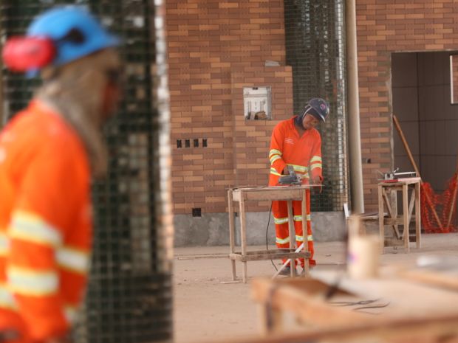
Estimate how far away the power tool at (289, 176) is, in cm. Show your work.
Edge pixels: (278, 181), (301, 181)
Actual size across the line of sight ≈ 24.0 cm
Size in pixels = 301 - 278 = 23 px
Focal length ≈ 2150 px
Distance = focal length × actual size / size in pixels = 2150 × 24.0 / 23 = 2243.5 cm
